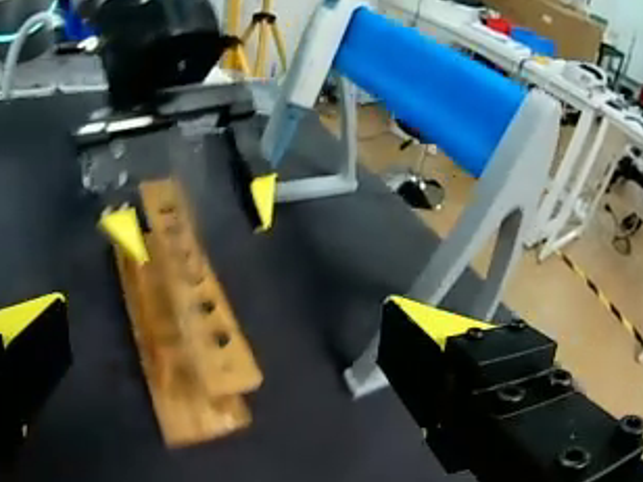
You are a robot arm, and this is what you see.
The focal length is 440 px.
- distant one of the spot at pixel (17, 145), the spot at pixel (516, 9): the spot at pixel (516, 9)
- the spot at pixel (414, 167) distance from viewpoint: 2.23 m
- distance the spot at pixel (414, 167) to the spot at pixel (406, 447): 2.01 m
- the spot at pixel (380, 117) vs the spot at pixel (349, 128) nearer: the spot at pixel (349, 128)
